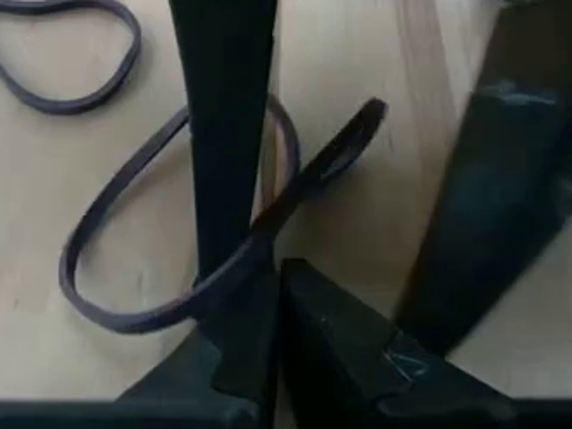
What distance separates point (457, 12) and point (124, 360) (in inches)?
4.54

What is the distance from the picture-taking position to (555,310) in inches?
4.37

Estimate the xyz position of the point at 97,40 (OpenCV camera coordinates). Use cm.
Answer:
(-4.8, -4.4, 13.6)

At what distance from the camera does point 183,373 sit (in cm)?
6.4

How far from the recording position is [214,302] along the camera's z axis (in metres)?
0.10

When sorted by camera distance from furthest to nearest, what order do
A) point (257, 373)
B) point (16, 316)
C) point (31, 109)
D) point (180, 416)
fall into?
1. point (31, 109)
2. point (16, 316)
3. point (257, 373)
4. point (180, 416)

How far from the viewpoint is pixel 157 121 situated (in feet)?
0.41

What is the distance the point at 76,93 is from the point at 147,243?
0.04 meters

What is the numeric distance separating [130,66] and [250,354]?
87 millimetres

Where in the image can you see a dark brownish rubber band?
(71, 257)

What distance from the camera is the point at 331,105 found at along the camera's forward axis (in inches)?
5.08

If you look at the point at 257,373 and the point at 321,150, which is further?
the point at 321,150

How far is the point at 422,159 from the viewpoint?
4.88 inches

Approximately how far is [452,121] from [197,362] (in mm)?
88

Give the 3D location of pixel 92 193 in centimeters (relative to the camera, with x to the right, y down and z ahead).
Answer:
(-4.2, -0.4, 11.7)

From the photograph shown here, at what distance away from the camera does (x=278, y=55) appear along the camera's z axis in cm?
13.4

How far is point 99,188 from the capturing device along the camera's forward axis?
0.12m

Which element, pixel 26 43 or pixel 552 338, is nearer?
pixel 552 338
